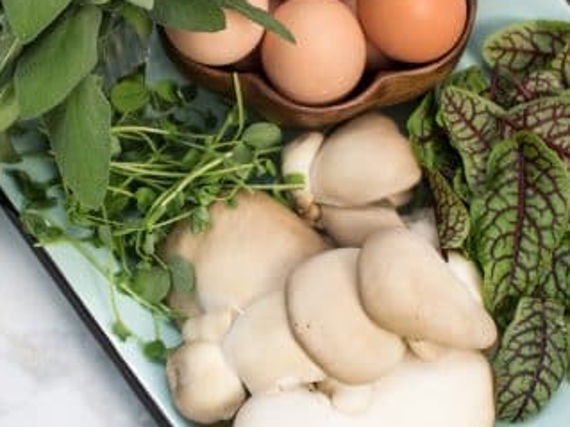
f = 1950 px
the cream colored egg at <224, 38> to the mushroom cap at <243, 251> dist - 9.8 centimetres
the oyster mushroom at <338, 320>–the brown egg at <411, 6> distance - 14.0 centimetres
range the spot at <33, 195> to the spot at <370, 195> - 15.8 centimetres
